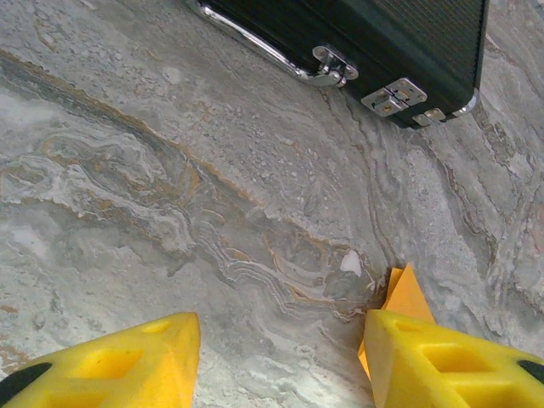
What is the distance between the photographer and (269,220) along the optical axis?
222 millimetres

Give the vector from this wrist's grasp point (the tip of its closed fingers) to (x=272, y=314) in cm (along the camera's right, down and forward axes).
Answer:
(-0.4, 3.7, 12.5)

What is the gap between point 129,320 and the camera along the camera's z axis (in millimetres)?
175

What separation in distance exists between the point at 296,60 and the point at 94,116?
13.2 centimetres

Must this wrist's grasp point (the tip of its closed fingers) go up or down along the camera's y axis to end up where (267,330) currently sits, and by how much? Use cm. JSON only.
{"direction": "down", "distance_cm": 4.6}

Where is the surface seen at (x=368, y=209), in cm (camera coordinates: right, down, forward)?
(7.4, 0.4, 26.7)

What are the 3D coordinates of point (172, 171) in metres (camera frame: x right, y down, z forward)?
(-0.060, -0.019, 0.192)

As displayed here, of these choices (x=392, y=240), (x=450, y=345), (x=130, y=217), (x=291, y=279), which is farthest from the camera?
(x=392, y=240)

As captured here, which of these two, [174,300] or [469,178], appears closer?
[174,300]

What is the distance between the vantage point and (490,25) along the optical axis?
0.389 m

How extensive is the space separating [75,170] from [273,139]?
120 millimetres

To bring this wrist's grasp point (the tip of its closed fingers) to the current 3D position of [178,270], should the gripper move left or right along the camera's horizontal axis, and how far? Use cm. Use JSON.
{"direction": "left", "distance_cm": 5.7}

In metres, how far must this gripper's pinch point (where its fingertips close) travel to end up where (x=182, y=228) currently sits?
0.116

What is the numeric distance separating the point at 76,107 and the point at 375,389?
18.3 cm

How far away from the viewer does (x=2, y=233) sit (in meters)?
0.152

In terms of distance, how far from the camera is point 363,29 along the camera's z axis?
0.195 m

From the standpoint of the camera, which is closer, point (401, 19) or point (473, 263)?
point (401, 19)

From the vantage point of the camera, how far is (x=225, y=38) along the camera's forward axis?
0.216m

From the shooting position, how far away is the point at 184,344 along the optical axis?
0.080 m

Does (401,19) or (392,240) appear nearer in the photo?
(401,19)

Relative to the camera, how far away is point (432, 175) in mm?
312

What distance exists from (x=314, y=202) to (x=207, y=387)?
136 millimetres

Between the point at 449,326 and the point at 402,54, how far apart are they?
24.5 cm

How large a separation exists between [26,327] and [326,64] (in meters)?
0.220

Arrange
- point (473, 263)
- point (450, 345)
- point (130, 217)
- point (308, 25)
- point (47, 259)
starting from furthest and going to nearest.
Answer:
point (473, 263), point (308, 25), point (130, 217), point (47, 259), point (450, 345)

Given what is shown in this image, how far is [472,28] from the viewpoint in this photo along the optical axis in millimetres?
245

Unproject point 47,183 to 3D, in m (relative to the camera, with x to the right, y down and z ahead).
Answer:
(-0.112, -0.010, 0.162)
